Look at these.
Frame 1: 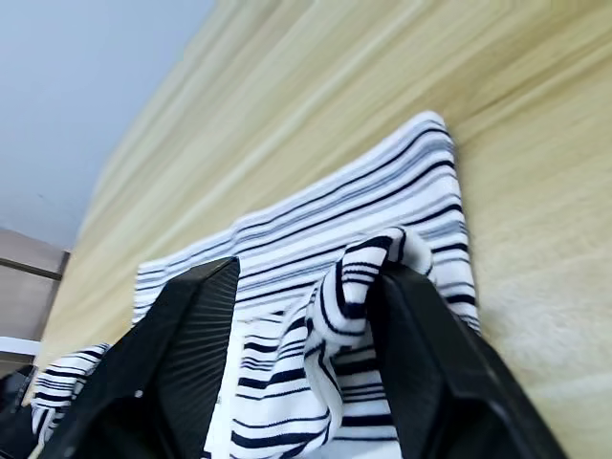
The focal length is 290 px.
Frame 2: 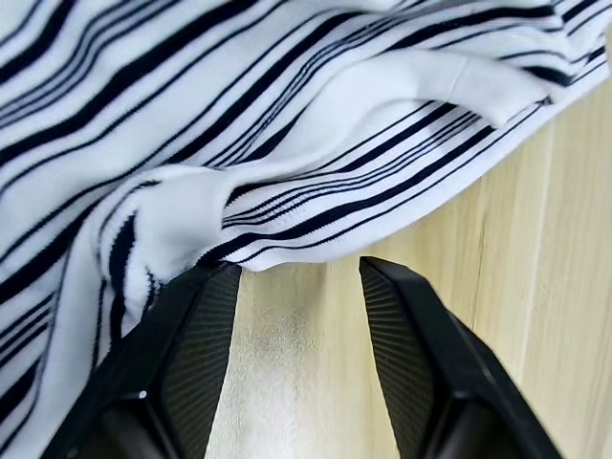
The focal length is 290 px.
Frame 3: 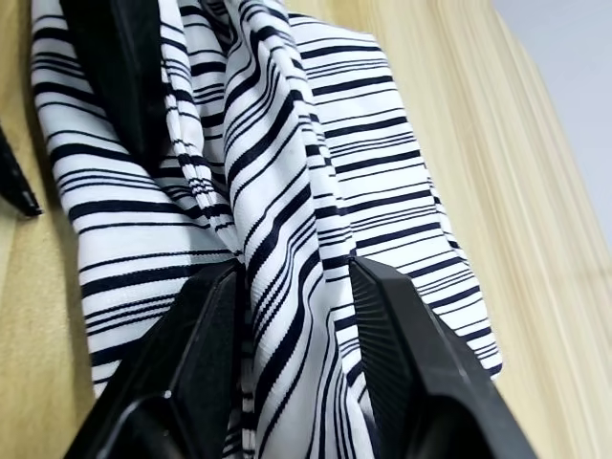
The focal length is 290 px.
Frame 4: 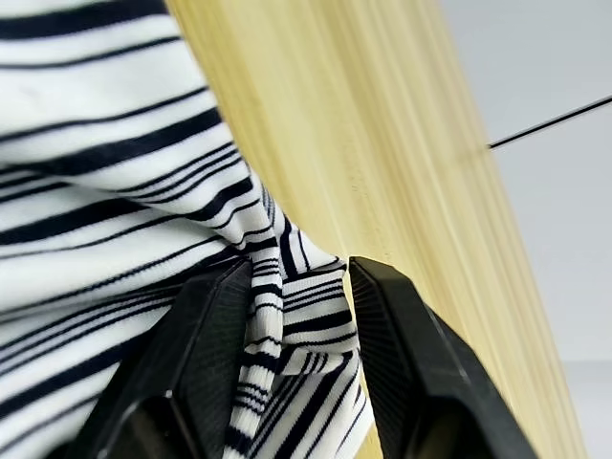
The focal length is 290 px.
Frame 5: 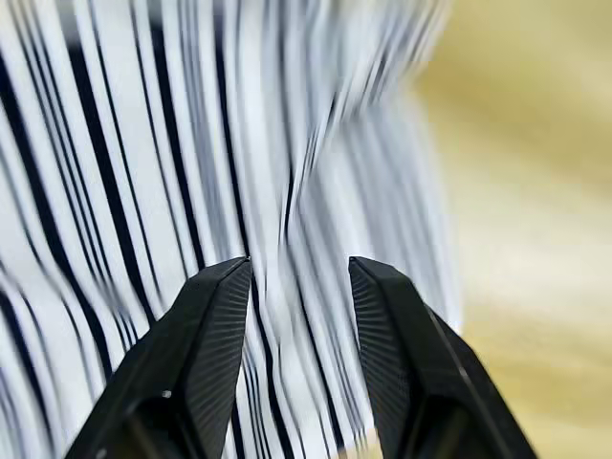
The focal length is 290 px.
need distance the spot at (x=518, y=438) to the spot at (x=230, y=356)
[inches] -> 2.5 inches.
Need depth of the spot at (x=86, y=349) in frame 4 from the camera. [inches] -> 2.5 inches.
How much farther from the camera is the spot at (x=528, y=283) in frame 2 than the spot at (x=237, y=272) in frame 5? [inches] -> 2.8 inches.
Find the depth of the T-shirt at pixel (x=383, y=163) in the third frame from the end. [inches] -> 6.6 inches.
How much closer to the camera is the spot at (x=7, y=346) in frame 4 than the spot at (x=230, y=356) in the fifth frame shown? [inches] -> 0.8 inches.
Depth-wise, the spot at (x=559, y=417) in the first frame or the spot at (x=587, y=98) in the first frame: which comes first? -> The spot at (x=559, y=417) in the first frame.
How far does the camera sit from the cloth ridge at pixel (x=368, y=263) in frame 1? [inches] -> 3.0 inches.
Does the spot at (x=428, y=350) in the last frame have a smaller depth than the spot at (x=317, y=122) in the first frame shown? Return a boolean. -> True
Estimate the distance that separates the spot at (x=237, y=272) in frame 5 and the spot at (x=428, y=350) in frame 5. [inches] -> 2.1 inches.
